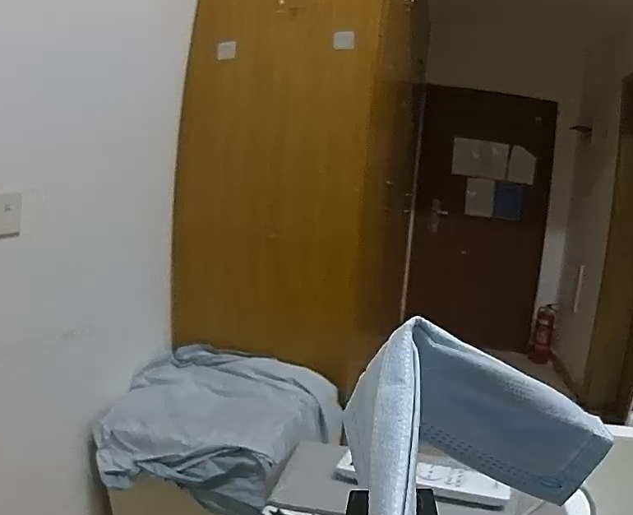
Query: Need depth of the spot at (302, 79) from the camera. [m] Reply in plain English.
Result: Around 1.4 metres.
Query: depth check: the spot at (42, 35) beyond the spot at (293, 78)?
Result: No.
Query: Which one is closer to the lens, the spot at (371, 161) or the spot at (418, 142), in this image? Reply in plain English.
Result: The nearer one is the spot at (371, 161).
Query: Does the spot at (215, 120) or the spot at (20, 222) sit farther from the camera? Reply in plain English.
Result: The spot at (215, 120), I'd say.
Query: Distance of the spot at (371, 161) relative to the spot at (20, 222) in m? Reply in plain English.
Result: My estimate is 1.0 metres.
Query: Next, the distance between the spot at (418, 142) and the spot at (293, 78). [m] Reply in plain English.
Result: roughly 2.6 metres
